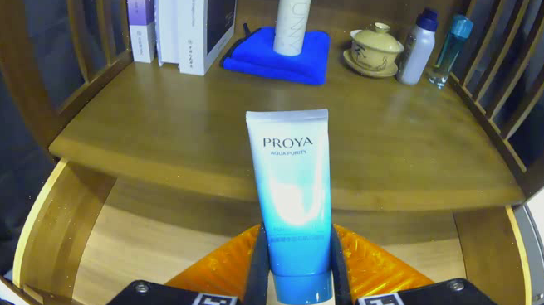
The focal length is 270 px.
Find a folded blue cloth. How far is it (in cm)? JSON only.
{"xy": [278, 58], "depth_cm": 35.6}
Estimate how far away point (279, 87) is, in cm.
34.0
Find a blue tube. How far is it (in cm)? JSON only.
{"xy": [291, 196], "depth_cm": 12.0}
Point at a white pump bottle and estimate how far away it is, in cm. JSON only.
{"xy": [292, 7], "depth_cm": 33.7}
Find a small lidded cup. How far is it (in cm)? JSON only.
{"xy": [375, 48], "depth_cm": 35.6}
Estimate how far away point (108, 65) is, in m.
0.290
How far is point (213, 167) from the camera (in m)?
0.223
